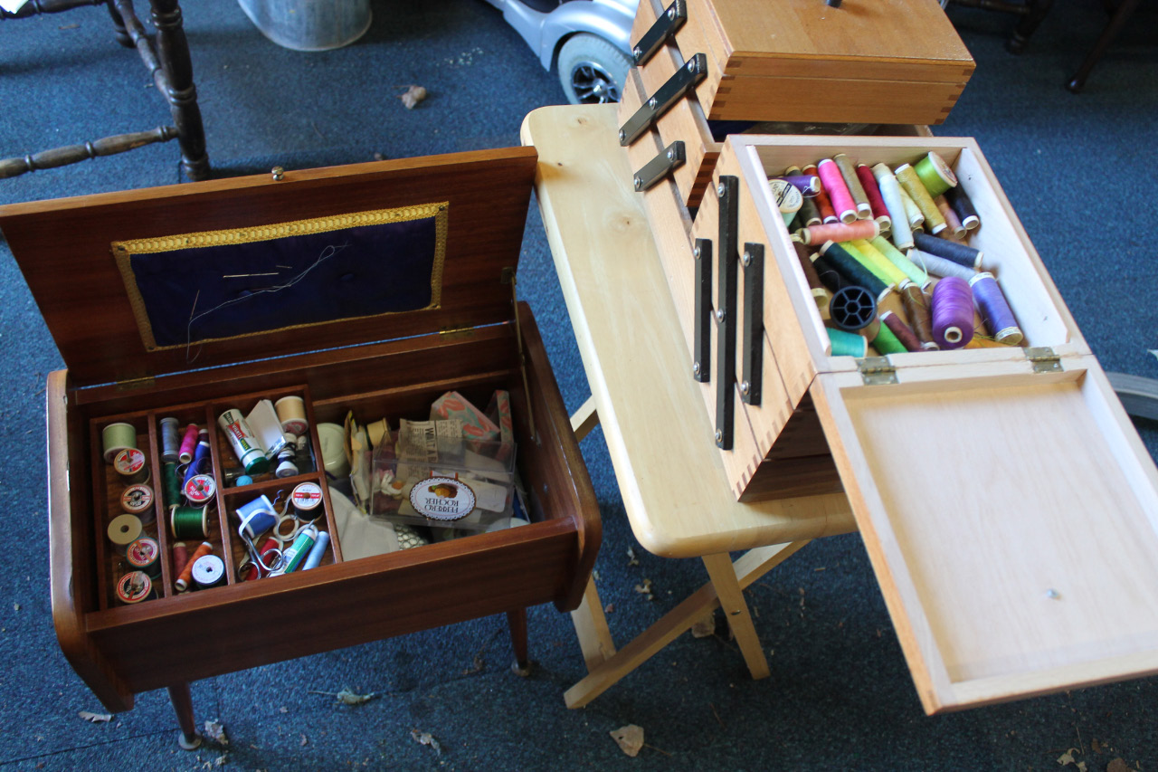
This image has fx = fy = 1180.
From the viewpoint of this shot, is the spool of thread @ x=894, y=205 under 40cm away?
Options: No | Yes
No
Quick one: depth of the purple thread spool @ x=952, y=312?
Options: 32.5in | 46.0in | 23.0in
32.5in
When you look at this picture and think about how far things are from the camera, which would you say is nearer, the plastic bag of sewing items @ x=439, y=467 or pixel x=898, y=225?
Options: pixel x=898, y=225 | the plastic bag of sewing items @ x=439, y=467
pixel x=898, y=225
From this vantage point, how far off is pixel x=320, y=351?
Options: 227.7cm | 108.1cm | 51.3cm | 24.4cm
108.1cm
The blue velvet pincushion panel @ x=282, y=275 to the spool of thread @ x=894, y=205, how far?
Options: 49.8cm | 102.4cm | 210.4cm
49.8cm
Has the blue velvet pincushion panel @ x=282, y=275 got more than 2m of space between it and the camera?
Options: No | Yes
No
